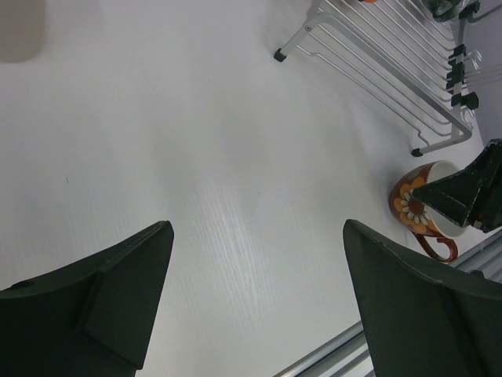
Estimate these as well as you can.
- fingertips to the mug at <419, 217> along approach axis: 16.0 centimetres
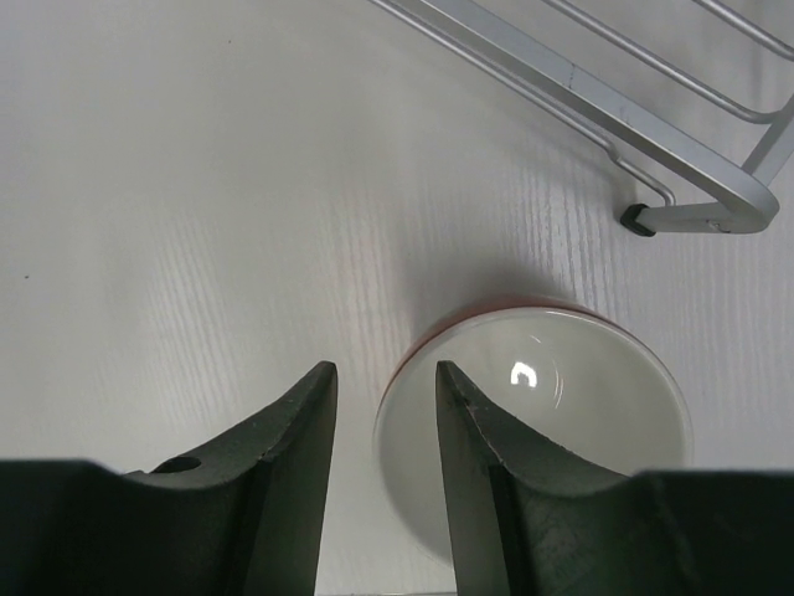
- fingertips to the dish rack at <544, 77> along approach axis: 4.8 centimetres
